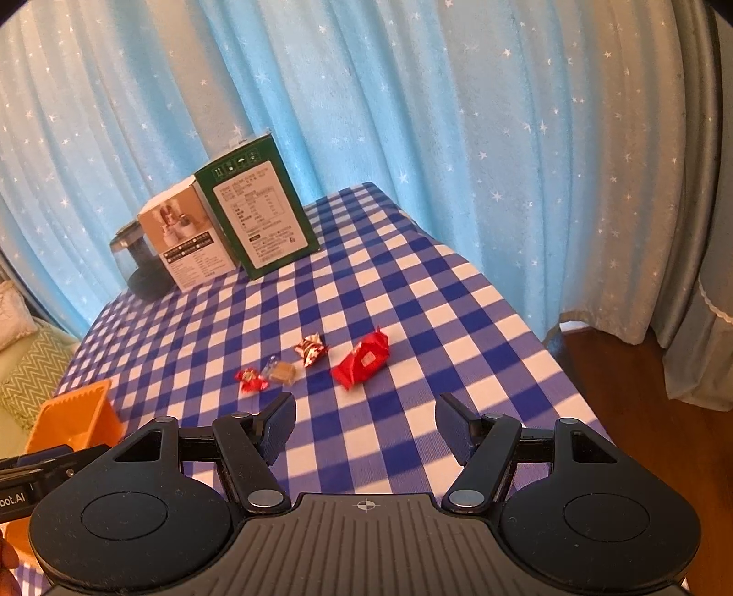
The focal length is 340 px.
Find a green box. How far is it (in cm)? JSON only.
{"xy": [248, 189], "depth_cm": 45.7}
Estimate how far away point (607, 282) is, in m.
0.961
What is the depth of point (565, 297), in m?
1.036
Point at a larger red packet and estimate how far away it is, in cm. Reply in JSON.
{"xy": [370, 355], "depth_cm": 31.8}
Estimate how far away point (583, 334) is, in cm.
113.7
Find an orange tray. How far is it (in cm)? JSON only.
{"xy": [80, 419], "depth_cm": 36.9}
